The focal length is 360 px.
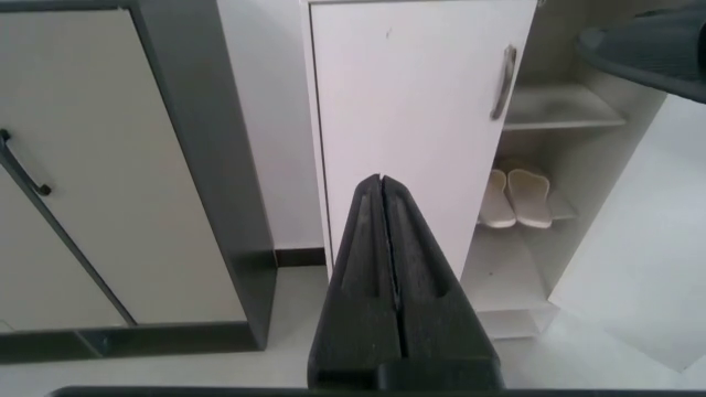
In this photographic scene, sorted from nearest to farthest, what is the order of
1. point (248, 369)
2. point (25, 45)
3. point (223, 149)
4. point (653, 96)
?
point (25, 45) < point (653, 96) < point (223, 149) < point (248, 369)

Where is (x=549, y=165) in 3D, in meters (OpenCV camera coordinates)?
(0.415, -0.080, 0.754)

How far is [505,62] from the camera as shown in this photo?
1.359 ft

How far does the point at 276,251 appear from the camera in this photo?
3.240 feet

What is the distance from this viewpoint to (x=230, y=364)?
81.0 cm

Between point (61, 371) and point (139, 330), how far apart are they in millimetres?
178

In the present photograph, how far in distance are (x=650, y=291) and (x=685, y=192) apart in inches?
7.85

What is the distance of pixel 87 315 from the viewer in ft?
2.319

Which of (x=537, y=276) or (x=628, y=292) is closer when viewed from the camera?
(x=628, y=292)

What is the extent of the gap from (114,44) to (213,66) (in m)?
0.201

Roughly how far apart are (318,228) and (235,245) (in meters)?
0.302

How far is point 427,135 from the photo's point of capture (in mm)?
473

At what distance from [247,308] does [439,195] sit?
45.2cm

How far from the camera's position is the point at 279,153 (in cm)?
79.6

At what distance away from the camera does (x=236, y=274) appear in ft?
2.165

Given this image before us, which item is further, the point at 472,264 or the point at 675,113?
the point at 472,264

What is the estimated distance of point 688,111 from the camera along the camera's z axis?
466mm

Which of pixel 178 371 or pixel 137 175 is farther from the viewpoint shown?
pixel 178 371

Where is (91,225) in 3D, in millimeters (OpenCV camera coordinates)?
(-415, 34, 558)

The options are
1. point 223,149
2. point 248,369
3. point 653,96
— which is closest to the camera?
point 653,96

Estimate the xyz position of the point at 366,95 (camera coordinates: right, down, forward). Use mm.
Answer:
(16, -133, 437)

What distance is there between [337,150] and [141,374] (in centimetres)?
71.8

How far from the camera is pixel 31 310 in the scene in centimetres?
68.6
